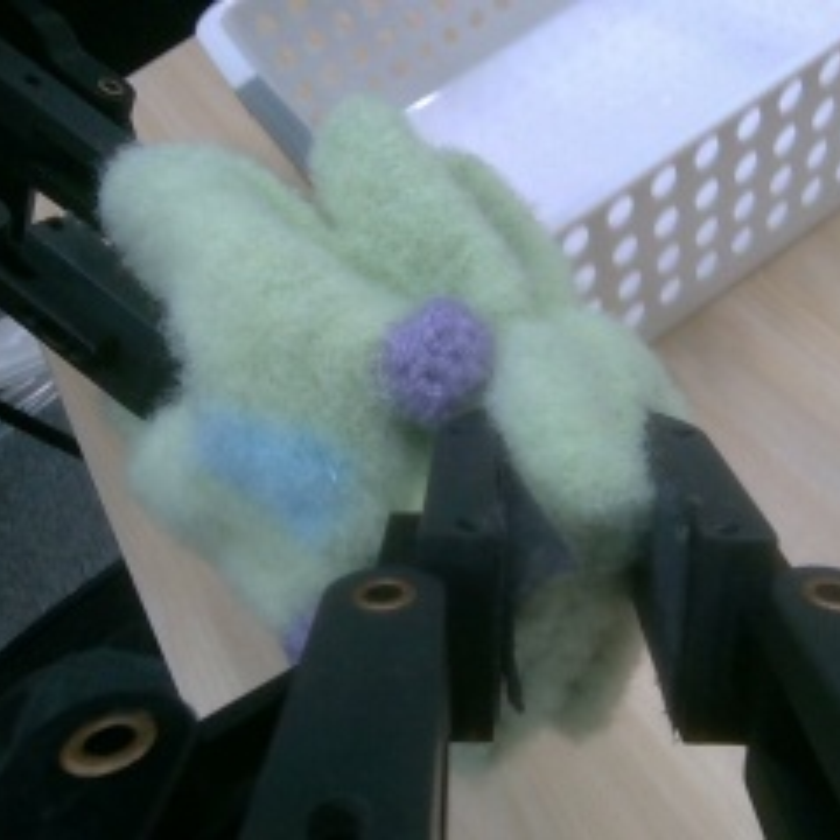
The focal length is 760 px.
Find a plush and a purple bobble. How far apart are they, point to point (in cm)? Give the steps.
Plush: pixel (372, 306), depth ≈ 8.9 cm
Purple bobble: pixel (439, 341), depth ≈ 8.7 cm
Difference across the image ≈ 0.9 cm
Depth difference = 8.9 - 8.7 = 0.2 cm
Distance = sqrt(difference across the image^2 + depth difference^2) = sqrt(0.9^2 + 0.2^2) = 0.9 cm
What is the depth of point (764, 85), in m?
0.197
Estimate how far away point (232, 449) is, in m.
0.089
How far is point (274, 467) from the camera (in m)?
0.089
